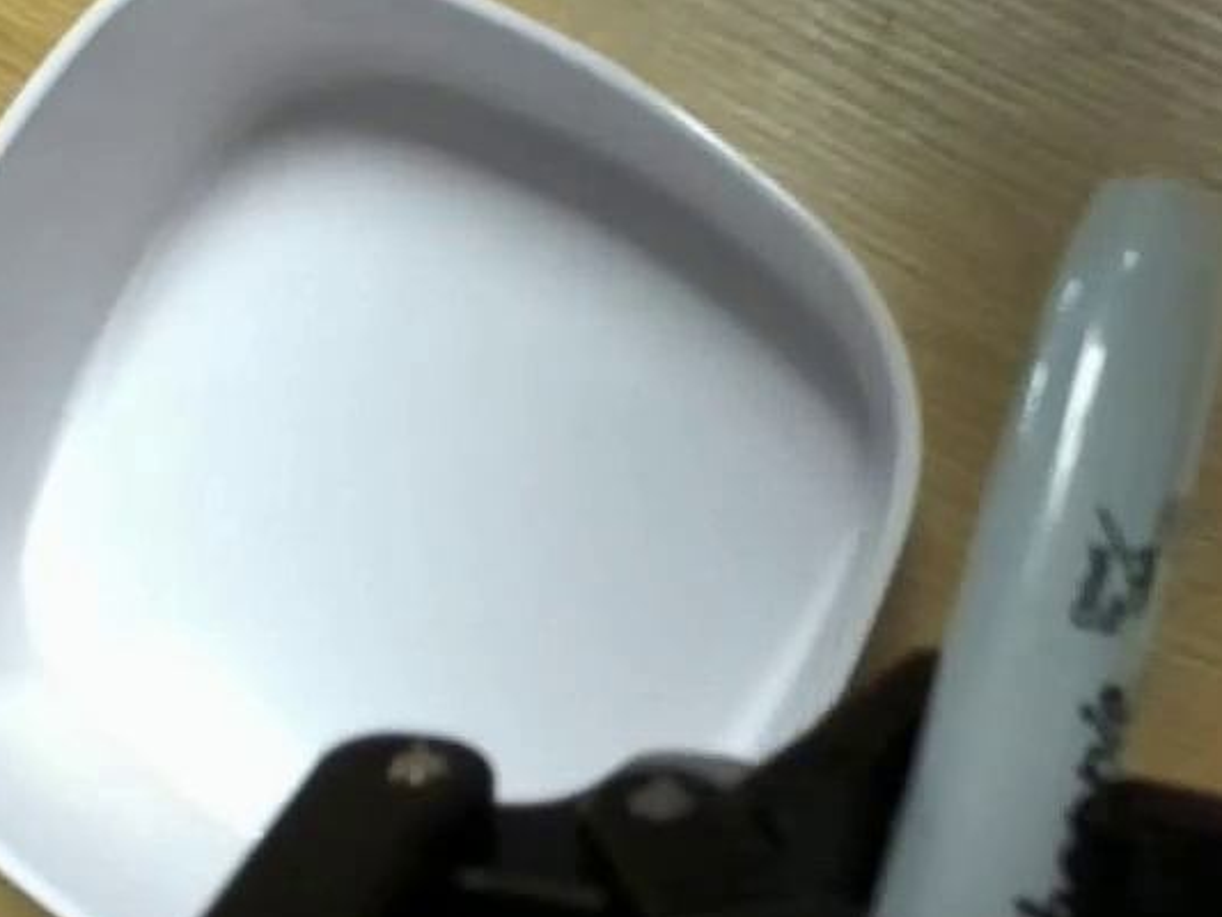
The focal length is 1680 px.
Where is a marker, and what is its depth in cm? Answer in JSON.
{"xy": [1092, 402], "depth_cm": 14.1}
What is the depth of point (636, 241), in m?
0.324
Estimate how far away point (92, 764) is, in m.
0.347
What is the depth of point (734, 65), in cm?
32.9
